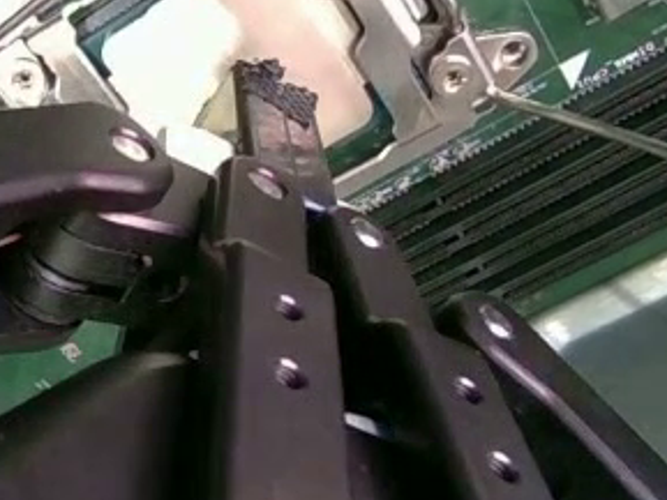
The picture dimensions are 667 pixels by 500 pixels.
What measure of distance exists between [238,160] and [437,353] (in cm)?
4.1

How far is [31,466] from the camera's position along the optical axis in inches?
2.81

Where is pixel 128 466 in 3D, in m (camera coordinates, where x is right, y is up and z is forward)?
(-0.017, -0.018, 0.077)

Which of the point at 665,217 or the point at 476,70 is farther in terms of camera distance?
the point at 665,217

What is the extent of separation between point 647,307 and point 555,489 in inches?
4.62

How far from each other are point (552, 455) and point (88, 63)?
10.7cm

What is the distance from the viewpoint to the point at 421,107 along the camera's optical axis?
179 mm

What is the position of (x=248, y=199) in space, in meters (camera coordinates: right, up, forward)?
(-0.011, 0.007, 0.119)

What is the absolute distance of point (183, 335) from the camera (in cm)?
10.2

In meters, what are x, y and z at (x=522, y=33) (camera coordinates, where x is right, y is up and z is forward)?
(0.036, 0.042, 0.182)

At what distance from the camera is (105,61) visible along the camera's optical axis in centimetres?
16.6

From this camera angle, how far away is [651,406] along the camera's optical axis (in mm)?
200

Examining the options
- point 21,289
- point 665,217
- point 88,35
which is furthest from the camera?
point 665,217

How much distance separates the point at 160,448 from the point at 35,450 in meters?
0.012

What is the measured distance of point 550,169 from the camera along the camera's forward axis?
20.0 cm

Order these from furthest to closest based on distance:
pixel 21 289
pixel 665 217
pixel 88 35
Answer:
pixel 665 217
pixel 88 35
pixel 21 289

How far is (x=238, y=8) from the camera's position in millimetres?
165

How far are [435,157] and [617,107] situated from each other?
37 mm

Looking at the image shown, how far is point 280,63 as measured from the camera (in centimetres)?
17.2

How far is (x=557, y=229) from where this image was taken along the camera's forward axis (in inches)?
8.23

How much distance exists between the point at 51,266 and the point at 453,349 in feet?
0.160

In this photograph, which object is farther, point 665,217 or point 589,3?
point 665,217
